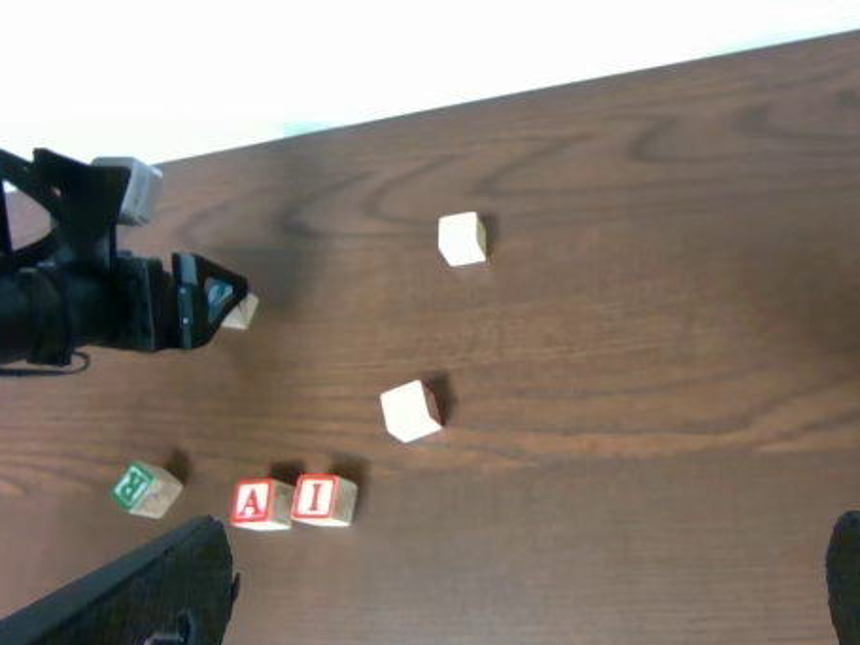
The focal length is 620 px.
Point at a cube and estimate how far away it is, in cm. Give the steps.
Position in the image: (144, 490)
Opposite edges: (122, 475), (170, 506)
Apparent size = √((170 - 122)² + (506 - 475)²) = 57 px
Actual size ≈ 4.1 cm
Depth = focal length × actual size / apparent size = 620 × 4.1 / 57 = 44.6 cm
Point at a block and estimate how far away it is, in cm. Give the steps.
Position in the image: (326, 492)
Opposite edges: (296, 498), (354, 502)
Apparent size = √((354 - 296)² + (502 - 498)²) = 58 px
Actual size ≈ 3.9 cm
Depth = focal length × actual size / apparent size = 620 × 3.9 / 58 = 41.7 cm
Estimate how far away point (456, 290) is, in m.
0.496
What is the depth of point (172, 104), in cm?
59.8
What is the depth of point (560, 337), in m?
0.456
